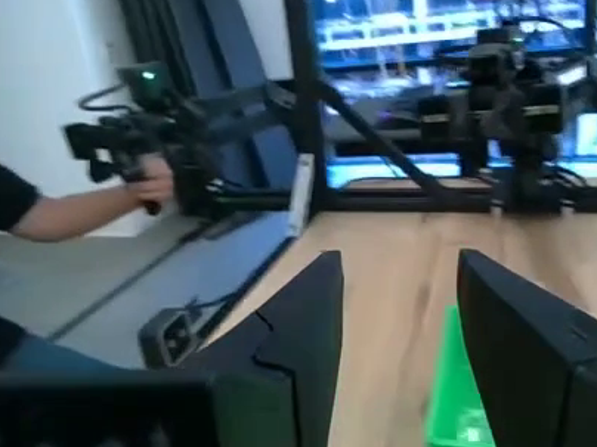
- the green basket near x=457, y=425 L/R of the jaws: Right
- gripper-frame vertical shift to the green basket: Down: 25 cm
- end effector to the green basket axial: 19 cm
